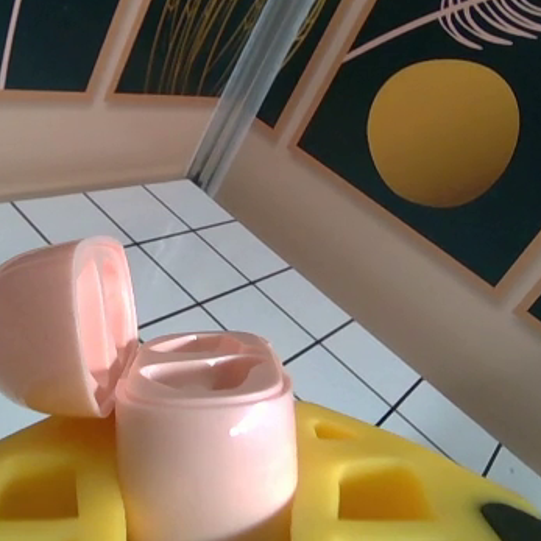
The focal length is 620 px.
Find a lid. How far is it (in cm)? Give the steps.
Position in the image: (55, 309)
Opposite edges: (56, 247), (56, 413)
Span in pixels = 413 - 247 = 166 px
Real span ≈ 2.0 cm
Distance from the camera = focal length · real span / span in pixels = 620 · 2.0 / 166 = 7.5 cm
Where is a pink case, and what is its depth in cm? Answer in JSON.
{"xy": [200, 403], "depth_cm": 6.3}
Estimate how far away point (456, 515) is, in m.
0.062
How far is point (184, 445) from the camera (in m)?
0.063
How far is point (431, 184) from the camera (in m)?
0.746
